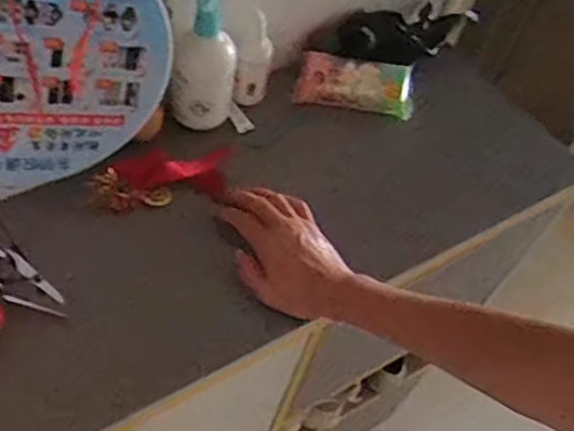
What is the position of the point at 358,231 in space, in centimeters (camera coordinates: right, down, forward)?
(10.1, 2.2, 99.2)

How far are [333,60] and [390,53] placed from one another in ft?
0.261

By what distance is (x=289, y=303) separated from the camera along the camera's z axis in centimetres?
62.5

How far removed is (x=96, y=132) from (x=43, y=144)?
0.166 ft

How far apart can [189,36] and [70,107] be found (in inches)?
5.65

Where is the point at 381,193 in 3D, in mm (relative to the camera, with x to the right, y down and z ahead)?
(125, -30, 932)

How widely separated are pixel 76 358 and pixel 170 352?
11.0 centimetres

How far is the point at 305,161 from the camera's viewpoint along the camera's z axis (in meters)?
0.936

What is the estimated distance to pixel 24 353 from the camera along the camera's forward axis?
755 mm

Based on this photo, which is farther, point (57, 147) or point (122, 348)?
point (122, 348)

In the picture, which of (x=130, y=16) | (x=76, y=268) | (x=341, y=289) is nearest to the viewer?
(x=130, y=16)

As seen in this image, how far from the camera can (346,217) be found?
979 millimetres

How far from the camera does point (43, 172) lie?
2.095ft

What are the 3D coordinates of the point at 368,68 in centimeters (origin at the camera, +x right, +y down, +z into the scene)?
(9.5, -17.5, 81.6)

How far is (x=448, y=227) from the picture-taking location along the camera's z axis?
0.932 metres

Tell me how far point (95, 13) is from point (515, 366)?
1.369 ft

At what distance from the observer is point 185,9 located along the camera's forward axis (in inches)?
24.91

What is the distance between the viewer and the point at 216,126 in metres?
0.755

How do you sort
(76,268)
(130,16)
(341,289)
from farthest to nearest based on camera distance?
(76,268)
(341,289)
(130,16)

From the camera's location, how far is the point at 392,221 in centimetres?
95.7

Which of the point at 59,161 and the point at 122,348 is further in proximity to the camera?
the point at 122,348

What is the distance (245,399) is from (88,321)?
1.946ft

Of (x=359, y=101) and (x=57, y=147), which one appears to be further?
(x=359, y=101)
